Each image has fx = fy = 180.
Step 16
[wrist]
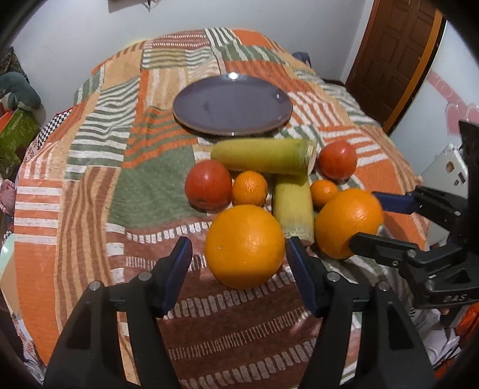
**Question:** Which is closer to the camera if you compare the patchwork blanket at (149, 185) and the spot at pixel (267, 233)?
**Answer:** The spot at pixel (267, 233), I think.

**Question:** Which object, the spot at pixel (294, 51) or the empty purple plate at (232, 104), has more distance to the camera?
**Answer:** The spot at pixel (294, 51) is the more distant one.

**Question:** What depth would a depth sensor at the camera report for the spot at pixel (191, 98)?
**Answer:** Looks like 28 centimeters.

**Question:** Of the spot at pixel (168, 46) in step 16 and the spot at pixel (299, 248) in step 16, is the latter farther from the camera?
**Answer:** no

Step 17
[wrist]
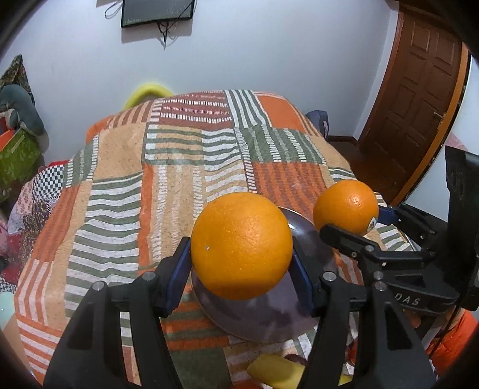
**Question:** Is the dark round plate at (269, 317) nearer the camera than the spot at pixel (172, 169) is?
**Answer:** yes

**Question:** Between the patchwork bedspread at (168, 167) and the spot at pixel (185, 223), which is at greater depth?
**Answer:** The patchwork bedspread at (168, 167).

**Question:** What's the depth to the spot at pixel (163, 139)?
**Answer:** I'd say 33 centimeters.

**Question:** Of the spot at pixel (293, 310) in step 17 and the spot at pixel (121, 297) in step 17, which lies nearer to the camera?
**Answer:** The spot at pixel (121, 297) in step 17 is closest.

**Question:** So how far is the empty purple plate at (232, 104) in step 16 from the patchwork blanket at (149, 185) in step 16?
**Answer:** Approximately 19 centimeters.

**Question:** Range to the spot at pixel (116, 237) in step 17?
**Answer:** About 24 centimeters.

